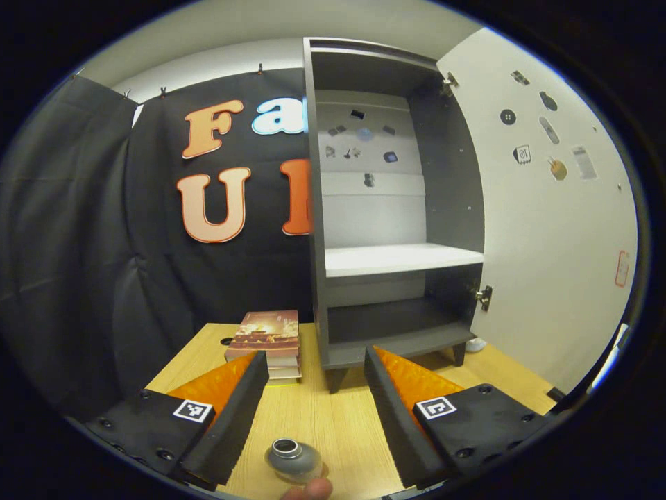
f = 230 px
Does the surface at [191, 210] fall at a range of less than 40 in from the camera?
yes

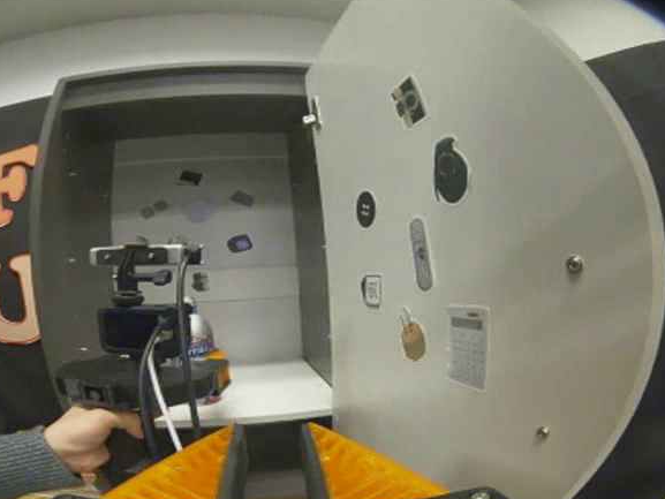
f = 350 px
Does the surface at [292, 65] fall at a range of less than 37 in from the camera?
yes

